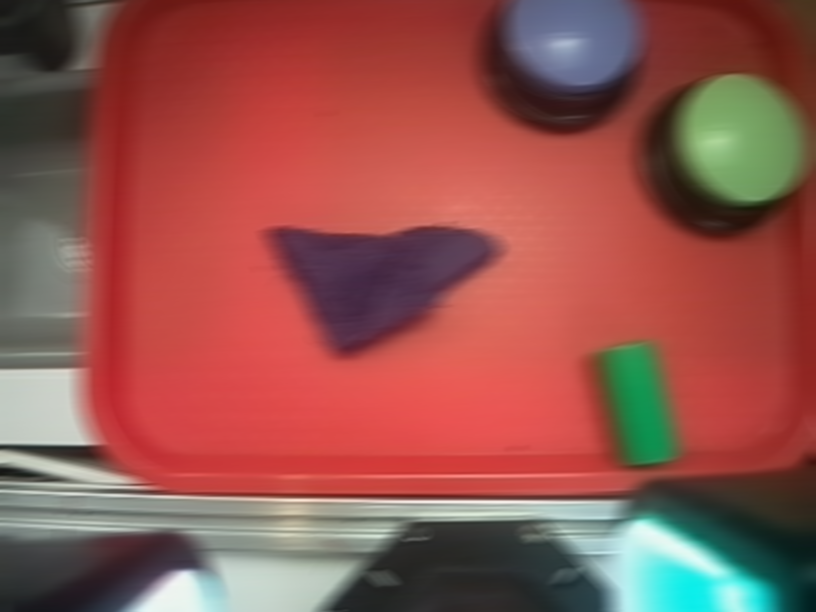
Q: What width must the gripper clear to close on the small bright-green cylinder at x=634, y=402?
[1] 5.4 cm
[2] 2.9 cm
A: 2
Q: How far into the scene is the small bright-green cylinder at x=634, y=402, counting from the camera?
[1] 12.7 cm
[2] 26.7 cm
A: 2
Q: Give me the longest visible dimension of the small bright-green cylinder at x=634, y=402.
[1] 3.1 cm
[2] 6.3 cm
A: 2
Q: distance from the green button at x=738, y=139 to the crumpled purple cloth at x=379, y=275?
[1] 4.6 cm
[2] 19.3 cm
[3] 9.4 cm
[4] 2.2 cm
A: 2
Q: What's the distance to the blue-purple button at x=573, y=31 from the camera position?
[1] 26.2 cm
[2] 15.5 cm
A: 1
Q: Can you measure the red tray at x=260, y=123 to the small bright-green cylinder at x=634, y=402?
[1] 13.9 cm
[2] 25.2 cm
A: 2
